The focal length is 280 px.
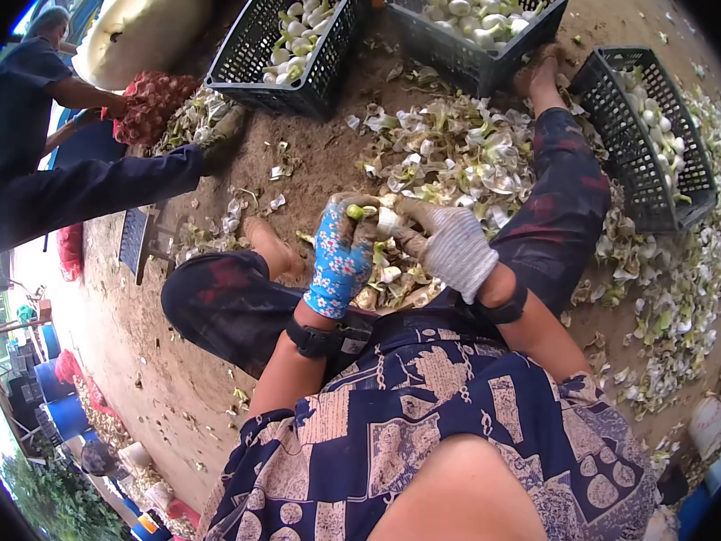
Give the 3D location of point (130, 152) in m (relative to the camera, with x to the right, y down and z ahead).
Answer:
(-1.157, -0.601, 0.937)

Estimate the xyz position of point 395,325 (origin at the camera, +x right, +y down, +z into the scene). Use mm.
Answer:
(45, 69, 347)

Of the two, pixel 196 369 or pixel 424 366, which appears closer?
pixel 424 366

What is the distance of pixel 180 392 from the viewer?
1018 mm

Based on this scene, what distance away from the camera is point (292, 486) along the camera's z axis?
0.531 ft

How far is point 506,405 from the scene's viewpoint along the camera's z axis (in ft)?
0.64

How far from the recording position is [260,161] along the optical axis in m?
0.74

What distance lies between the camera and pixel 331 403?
0.764 ft

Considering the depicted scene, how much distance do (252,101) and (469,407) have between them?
809 millimetres

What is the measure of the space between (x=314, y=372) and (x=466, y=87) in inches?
27.74

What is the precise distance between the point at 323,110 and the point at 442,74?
331mm

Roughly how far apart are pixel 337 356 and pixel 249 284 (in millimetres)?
165

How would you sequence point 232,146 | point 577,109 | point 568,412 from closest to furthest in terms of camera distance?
point 568,412 < point 577,109 < point 232,146

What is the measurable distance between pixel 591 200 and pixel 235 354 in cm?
56.1

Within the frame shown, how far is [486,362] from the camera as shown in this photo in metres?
0.28

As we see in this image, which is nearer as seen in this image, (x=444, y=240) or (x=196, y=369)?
(x=444, y=240)

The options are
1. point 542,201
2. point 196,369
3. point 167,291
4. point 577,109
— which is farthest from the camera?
point 196,369

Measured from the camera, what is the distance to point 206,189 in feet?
2.65

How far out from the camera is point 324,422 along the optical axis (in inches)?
8.42

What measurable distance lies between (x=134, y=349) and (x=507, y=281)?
1708 millimetres

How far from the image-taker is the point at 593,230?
1.018ft

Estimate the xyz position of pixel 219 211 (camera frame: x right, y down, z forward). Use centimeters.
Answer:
(-45.9, -19.3, 80.6)

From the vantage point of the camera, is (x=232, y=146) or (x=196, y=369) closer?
(x=232, y=146)
